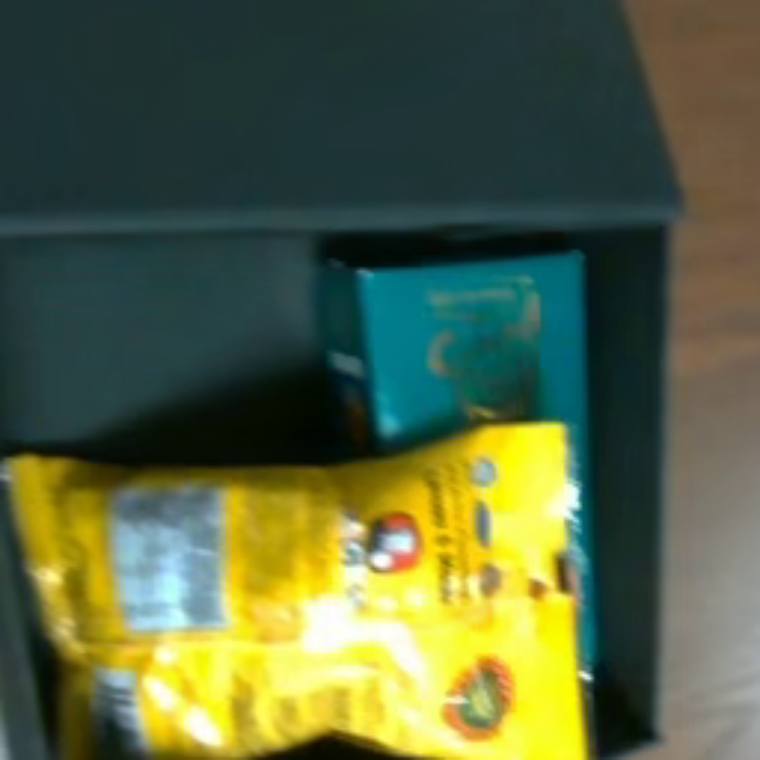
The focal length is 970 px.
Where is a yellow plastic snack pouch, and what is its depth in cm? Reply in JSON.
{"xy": [289, 607], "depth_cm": 27.2}
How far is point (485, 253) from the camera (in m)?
0.303
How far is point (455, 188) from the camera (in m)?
0.247
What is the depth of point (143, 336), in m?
0.287
